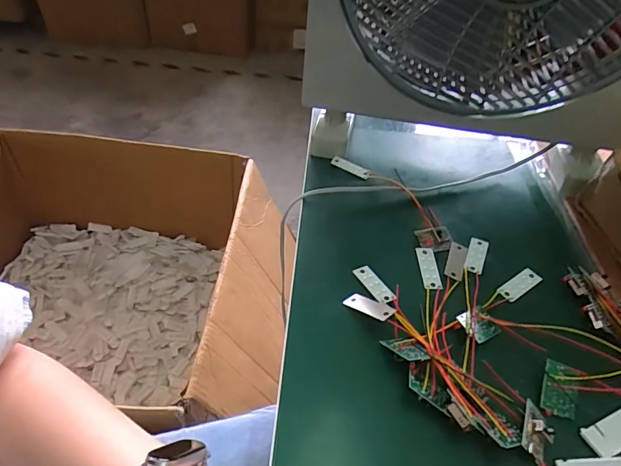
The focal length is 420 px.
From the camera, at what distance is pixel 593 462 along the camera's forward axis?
0.943ft

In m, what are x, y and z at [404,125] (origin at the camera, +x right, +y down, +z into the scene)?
(0.120, -0.139, 0.556)

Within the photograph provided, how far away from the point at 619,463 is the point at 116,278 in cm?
96.4

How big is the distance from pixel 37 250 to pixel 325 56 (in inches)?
34.61

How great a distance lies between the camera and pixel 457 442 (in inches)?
11.86

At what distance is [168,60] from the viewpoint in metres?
2.245

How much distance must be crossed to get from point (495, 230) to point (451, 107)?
136mm

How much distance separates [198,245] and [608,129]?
88.7 centimetres

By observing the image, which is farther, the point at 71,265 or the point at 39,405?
the point at 71,265

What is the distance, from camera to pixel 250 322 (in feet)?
2.260

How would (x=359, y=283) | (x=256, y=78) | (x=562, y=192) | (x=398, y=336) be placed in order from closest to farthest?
1. (x=398, y=336)
2. (x=359, y=283)
3. (x=562, y=192)
4. (x=256, y=78)

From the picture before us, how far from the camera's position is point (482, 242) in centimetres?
42.5

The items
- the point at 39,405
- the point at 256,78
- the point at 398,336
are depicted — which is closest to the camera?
the point at 39,405

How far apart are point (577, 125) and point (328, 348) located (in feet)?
1.107

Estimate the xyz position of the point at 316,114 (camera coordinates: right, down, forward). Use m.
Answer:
(0.006, -0.145, 0.517)

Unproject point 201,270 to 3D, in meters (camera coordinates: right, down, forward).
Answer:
(-0.281, 0.096, 1.059)

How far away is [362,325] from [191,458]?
0.534ft

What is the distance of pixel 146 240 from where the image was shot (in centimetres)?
106.1

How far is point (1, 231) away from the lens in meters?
1.009

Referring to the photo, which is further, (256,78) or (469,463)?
(256,78)

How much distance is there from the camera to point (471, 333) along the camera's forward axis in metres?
0.337

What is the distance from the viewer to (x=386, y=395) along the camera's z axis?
1.085ft

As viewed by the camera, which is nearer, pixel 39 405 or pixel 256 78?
pixel 39 405
